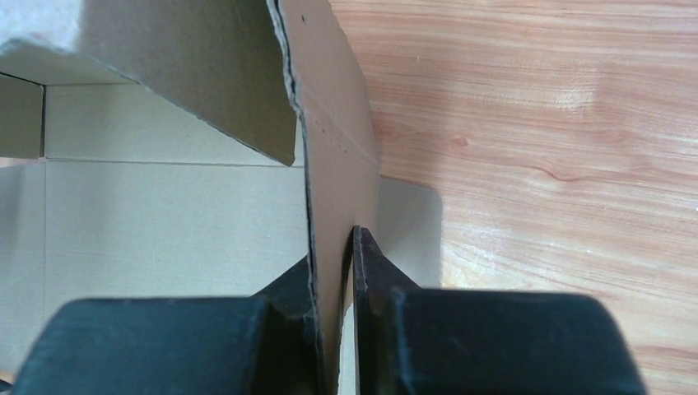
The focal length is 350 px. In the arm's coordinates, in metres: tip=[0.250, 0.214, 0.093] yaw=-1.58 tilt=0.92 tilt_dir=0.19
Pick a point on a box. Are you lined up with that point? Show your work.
Box: pixel (155, 207)
Spot straight below the gripper: (369, 225)
Offset right in the picture ~ -0.160 m
Offset up in the picture ~ 0.012 m
Picture right, in the arm's axes = (cos(yaw), sin(yaw)) = (cos(-1.58), sin(-1.58)) = (-0.009, -1.000)
Picture up, in the arm's axes = (-sin(yaw), cos(yaw)) = (1.000, -0.009)
Move = offset right * picture right + offset up * picture up = -0.160 * (-0.009, -1.000) + 0.012 * (1.000, -0.009) = (0.013, 0.160) m
Target = tip + move = (0.250, 0.214) + (0.013, 0.160) = (0.263, 0.374) m
Distance to move = sqrt(0.013**2 + 0.160**2) = 0.161 m
Lined up (within 0.02 m)? 0.161 >= 0.02, so no
